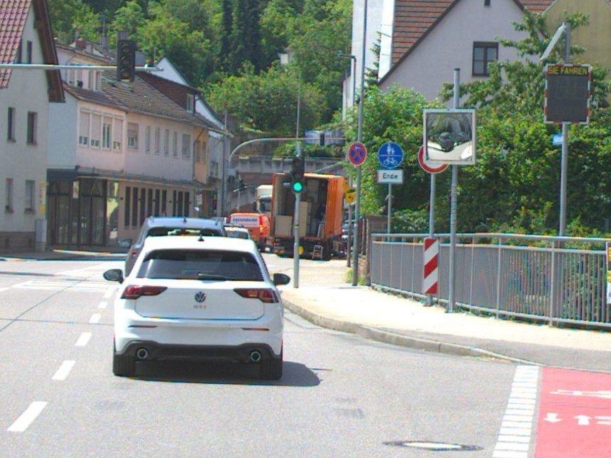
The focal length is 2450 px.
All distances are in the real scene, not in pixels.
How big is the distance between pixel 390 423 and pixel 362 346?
1063cm

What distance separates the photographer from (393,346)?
31312 mm

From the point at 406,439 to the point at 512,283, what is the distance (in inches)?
737

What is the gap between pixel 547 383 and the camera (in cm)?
2604

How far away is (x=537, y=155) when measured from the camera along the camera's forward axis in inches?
2408

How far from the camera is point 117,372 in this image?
25.5 meters

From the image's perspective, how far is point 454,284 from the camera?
44.1m

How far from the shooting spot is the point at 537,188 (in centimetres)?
6045

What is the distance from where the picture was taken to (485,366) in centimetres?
2809

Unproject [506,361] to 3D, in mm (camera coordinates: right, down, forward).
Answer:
(2388, 1565, 29054)

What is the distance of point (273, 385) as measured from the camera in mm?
24283

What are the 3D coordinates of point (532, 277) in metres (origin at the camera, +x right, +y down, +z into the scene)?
(3.41, 0.72, 36.77)

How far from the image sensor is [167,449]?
57.0 ft

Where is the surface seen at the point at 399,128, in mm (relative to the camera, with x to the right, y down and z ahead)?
(2430, -2607, 63429)

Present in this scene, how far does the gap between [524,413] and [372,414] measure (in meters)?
1.70
